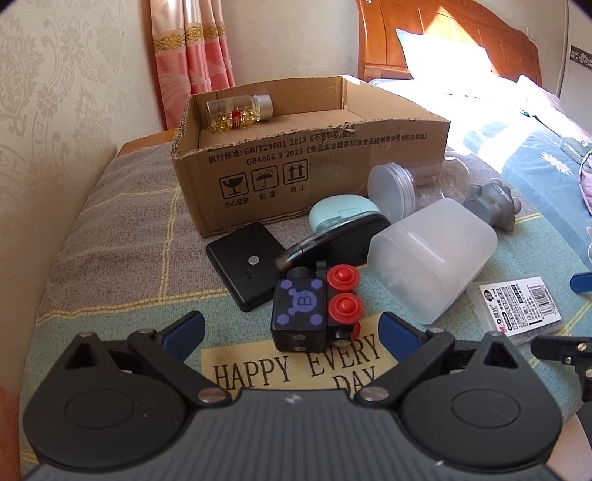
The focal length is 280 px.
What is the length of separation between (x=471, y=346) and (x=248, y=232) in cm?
17.5

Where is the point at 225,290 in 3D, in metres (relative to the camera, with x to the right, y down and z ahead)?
(-0.047, 0.030, 0.188)

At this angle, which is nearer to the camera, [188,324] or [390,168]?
[188,324]

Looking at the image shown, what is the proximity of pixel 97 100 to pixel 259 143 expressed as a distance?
1.247 feet

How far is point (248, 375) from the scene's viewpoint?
5.71 inches

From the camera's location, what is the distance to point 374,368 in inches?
5.66

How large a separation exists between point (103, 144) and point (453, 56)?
1631 mm

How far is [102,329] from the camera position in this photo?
0.16 meters

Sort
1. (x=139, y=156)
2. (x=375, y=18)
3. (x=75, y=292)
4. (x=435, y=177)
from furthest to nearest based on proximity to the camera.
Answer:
1. (x=375, y=18)
2. (x=139, y=156)
3. (x=435, y=177)
4. (x=75, y=292)

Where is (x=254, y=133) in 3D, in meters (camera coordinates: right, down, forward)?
(-0.051, -0.154, 0.348)

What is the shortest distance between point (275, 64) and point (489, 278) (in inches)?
55.52

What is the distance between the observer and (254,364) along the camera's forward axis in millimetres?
150

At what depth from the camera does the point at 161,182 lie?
28.6 cm

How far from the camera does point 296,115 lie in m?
0.40

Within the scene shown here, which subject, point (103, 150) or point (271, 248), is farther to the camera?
point (103, 150)

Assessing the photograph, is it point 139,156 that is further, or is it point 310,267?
point 139,156

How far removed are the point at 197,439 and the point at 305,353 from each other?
11.6cm

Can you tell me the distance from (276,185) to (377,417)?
0.18m

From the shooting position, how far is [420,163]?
237 millimetres

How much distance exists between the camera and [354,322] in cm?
13.9

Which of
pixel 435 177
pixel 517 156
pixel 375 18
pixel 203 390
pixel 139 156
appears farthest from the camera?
pixel 375 18

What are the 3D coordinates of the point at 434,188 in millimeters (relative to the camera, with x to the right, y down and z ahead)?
(151, -63, 260)

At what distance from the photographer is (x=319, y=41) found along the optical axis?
1139mm
